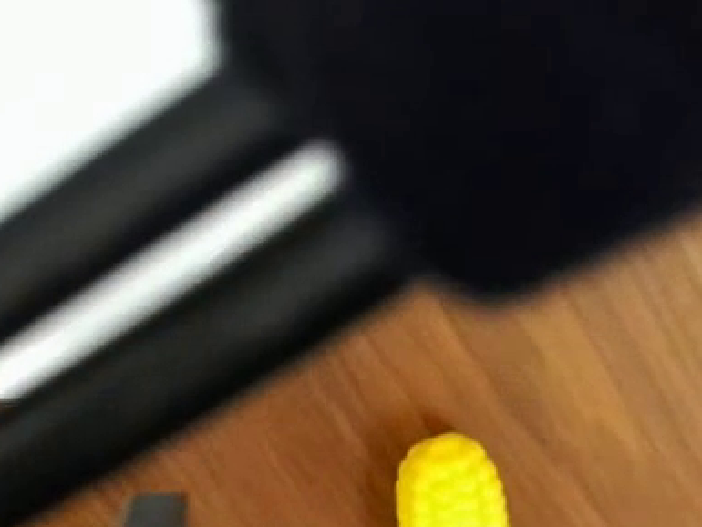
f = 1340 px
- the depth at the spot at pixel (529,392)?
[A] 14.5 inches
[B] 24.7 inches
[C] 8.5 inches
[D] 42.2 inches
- A
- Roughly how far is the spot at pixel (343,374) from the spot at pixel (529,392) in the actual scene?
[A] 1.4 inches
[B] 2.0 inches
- B
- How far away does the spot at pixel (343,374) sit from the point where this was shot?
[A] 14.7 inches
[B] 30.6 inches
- A
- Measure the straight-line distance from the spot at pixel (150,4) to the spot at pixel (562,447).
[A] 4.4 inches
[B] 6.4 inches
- B
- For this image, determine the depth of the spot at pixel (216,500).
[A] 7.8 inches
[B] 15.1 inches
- B
